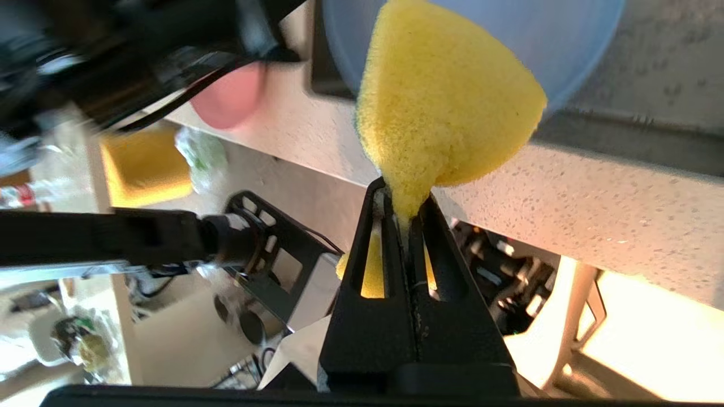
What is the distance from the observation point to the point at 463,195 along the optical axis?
1.309 ft

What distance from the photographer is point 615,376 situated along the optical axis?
114.0 cm

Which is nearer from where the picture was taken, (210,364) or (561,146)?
(561,146)

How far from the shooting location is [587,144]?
346mm

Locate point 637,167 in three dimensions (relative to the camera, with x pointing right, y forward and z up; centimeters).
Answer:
(23.0, 30.4, 3.1)

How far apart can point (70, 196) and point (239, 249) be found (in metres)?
0.94

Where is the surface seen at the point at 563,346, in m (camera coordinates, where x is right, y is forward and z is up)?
(0.551, 0.997, -0.393)

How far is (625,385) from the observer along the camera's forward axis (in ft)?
3.70

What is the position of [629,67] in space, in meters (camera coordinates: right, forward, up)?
(0.327, 0.445, 0.168)

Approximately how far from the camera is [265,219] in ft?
2.08

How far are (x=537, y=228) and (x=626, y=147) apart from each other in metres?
0.11

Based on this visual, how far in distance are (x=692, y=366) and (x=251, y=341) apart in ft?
5.68

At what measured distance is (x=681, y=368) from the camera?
3.398 ft

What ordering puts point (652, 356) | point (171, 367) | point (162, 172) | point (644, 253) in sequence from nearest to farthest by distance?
point (644, 253), point (652, 356), point (171, 367), point (162, 172)

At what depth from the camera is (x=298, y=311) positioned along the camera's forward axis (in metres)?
0.58

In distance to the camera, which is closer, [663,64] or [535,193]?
[535,193]

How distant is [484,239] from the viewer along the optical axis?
1098 millimetres

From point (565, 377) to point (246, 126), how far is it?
1295mm

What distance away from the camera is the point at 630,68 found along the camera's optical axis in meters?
0.44

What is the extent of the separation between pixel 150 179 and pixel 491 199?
2.09 meters

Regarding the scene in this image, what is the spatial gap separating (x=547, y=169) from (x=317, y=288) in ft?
1.22

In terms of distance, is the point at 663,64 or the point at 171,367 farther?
the point at 171,367

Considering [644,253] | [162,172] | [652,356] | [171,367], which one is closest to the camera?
[644,253]
